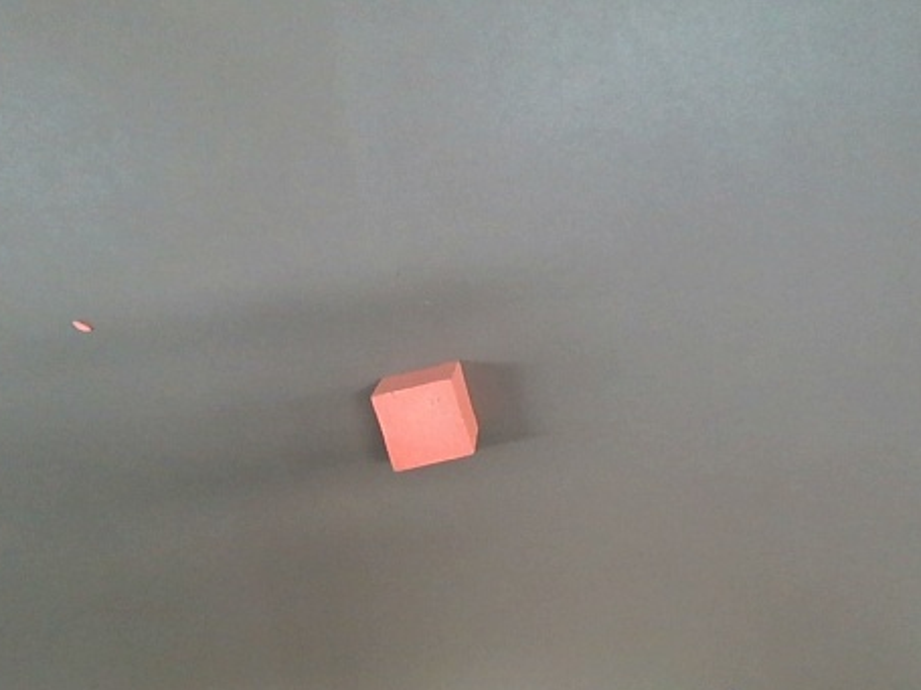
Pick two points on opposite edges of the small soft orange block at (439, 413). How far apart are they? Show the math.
Physical span ≈ 6.8 cm
Opposite edges: (381, 428), (471, 405)
Span in the image = √((471 − 381)² + (428 − 405)²) = 93 px
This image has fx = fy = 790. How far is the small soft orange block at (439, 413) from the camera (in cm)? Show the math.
Distance = focal length × physical span ÷ span in the image = 790 × 6.8 ÷ 93 = 57.8 cm
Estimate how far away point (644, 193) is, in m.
0.58
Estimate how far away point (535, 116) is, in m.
0.56
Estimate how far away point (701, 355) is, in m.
0.62
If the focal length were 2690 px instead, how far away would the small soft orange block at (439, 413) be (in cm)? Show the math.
Distance = focal length × physical span ÷ span in the image = 2690 × 6.8 ÷ 93 = 196.7 cm
